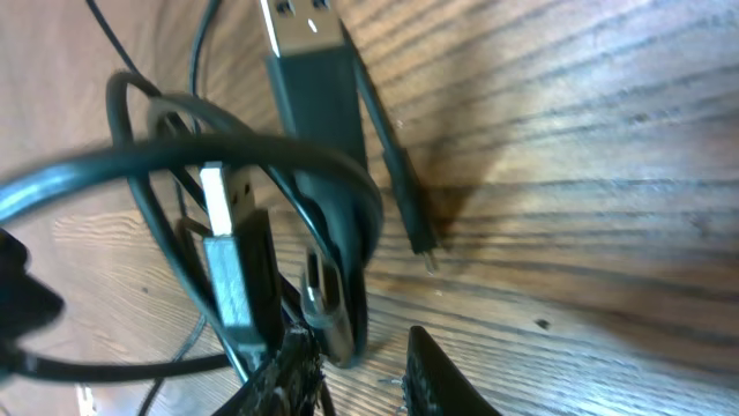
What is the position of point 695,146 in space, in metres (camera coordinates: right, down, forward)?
(0.066, -0.012, 0.074)

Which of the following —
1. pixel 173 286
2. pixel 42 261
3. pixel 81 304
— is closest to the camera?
pixel 173 286

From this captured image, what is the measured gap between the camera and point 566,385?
99mm

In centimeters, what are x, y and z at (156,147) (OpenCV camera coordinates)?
(-3.5, -1.0, 6.3)

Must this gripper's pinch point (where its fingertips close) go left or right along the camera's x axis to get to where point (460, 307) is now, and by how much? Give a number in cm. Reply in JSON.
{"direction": "right", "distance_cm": 3.0}

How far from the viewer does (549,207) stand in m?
0.095

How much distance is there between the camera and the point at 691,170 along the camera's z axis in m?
0.075

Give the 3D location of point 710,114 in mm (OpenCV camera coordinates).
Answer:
(67, -18, 72)

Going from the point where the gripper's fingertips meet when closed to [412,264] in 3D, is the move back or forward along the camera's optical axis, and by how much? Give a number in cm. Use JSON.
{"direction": "forward", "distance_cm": 3.3}

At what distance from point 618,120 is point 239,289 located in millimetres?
89

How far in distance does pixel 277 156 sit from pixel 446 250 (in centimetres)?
6.6

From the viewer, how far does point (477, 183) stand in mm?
106

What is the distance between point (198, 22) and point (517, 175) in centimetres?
18.4

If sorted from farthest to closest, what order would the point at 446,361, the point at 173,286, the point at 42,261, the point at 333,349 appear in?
the point at 42,261
the point at 173,286
the point at 333,349
the point at 446,361

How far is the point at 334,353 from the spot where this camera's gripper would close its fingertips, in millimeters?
9

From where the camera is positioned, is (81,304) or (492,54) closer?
(492,54)

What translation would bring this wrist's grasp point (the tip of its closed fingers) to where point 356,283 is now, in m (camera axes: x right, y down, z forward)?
(-0.002, -0.015, 0.003)

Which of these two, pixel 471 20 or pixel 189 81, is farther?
pixel 189 81

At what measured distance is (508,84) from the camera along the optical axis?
0.096 m

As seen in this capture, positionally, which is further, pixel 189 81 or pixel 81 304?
pixel 81 304

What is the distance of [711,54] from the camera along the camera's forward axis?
70 millimetres

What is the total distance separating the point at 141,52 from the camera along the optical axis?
255 mm

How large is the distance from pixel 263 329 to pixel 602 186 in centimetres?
8.3

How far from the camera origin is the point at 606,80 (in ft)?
0.268

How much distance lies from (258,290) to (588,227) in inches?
3.07

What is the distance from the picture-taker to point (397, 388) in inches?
5.63
